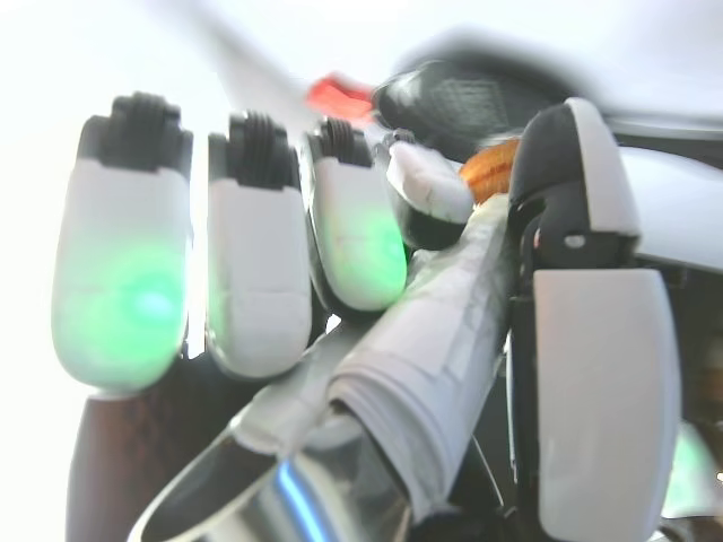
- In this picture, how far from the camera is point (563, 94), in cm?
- about 23 cm
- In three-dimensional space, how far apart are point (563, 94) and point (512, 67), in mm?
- about 40 mm
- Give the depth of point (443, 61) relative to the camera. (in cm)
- about 24 cm
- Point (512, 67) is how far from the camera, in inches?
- about 9 in
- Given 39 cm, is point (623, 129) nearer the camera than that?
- yes
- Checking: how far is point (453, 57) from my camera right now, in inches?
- about 9 in
